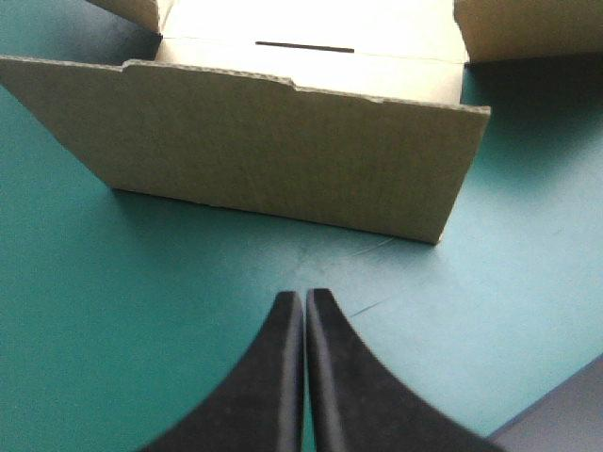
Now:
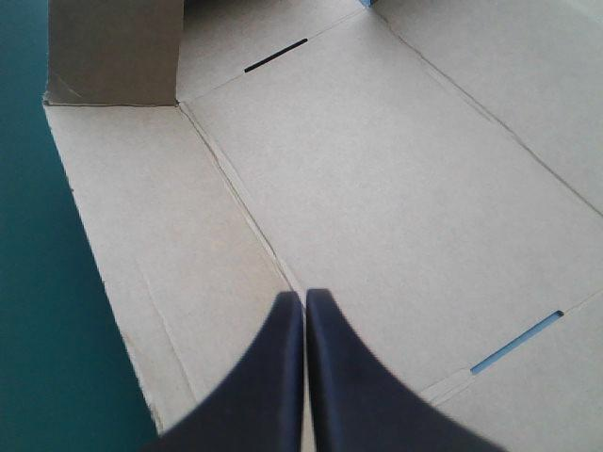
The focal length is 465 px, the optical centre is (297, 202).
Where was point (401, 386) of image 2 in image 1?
on the gripper
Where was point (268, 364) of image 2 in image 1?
on the gripper
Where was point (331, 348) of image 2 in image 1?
on the gripper
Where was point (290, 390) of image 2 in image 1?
on the gripper
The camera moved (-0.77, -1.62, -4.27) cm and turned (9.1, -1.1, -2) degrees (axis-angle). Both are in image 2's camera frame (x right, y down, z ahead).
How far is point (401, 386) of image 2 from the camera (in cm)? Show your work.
Same point in image 1: it moves with the camera, so can't triangulate
Estimated depth ≈ 7.4 cm
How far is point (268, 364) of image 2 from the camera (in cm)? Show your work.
Same point in image 1: it moves with the camera, so can't triangulate
Estimated depth ≈ 8.2 cm
